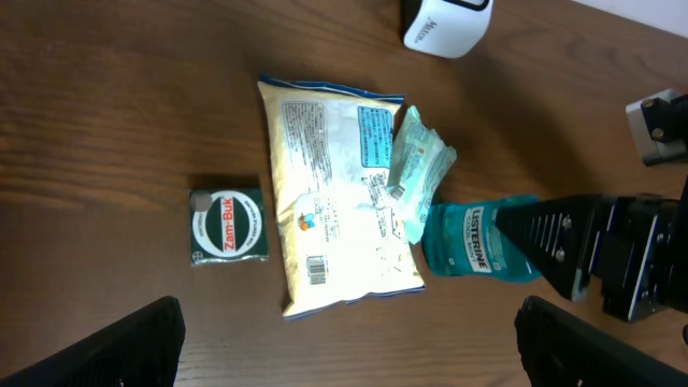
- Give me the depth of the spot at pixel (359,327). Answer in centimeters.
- I'd estimate 34.2cm.
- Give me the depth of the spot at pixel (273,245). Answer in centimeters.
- I'd estimate 32.5cm.
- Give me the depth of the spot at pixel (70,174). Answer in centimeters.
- I'd estimate 27.9cm.
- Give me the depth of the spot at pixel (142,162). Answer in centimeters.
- I'd estimate 29.9cm.
